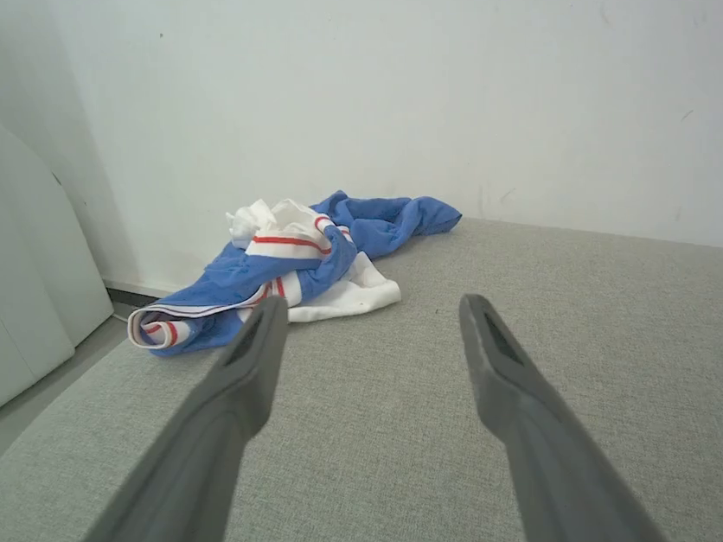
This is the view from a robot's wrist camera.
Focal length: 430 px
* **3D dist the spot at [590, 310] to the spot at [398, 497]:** 0.208 m
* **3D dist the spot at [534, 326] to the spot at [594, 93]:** 0.380 m
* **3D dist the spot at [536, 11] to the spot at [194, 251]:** 0.792 m
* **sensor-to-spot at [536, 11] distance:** 0.503 m
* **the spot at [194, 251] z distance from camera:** 0.961 m
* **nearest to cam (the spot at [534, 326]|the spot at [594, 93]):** the spot at [534, 326]
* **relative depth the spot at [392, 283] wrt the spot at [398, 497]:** 0.121 m
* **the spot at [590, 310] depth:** 0.330 m
